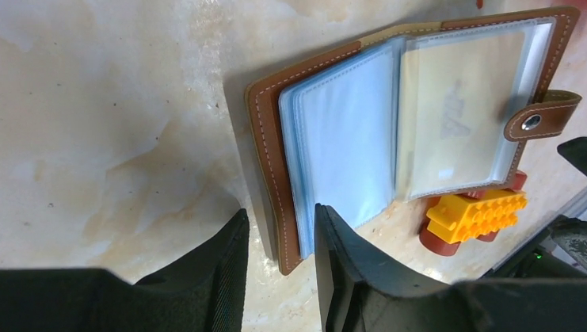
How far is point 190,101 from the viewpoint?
116 mm

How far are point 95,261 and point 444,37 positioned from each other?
0.553ft

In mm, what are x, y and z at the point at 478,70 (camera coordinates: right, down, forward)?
(87, -45, 163)

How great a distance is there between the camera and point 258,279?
0.581 ft

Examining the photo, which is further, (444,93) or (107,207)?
(444,93)

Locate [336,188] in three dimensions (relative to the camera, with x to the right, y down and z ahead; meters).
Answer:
(0.020, 0.010, 0.162)

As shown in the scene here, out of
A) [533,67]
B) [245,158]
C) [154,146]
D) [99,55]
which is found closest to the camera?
[99,55]

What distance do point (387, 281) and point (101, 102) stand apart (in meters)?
0.093

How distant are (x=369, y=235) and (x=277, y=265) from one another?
7.0cm

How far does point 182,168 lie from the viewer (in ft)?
0.409

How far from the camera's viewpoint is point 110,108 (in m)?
0.102

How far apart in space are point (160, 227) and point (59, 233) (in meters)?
0.033

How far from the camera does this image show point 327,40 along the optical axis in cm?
13.8

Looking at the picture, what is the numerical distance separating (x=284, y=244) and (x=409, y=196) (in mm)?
82

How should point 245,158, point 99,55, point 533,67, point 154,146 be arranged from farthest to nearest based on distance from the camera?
point 533,67, point 245,158, point 154,146, point 99,55

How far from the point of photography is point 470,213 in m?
0.226

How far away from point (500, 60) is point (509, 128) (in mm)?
33

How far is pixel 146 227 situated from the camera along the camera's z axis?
127mm

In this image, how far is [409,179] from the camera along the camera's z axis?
190mm

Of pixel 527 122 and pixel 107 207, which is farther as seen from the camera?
pixel 527 122

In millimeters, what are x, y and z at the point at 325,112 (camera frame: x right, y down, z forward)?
(13, -22, 139)

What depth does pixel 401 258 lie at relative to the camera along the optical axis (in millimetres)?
263

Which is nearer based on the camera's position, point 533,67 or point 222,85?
point 222,85
